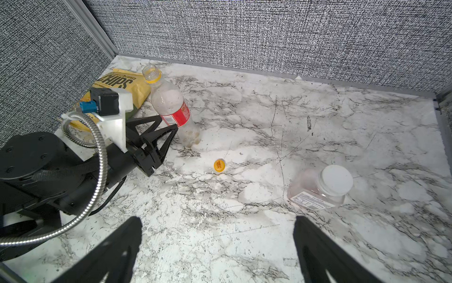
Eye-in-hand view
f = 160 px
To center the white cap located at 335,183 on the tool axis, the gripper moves 16 cm to the right and 7 cm down.
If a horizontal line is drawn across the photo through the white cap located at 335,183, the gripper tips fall below it.
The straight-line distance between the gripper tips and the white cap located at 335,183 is 21 cm.
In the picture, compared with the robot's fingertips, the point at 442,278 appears lower.
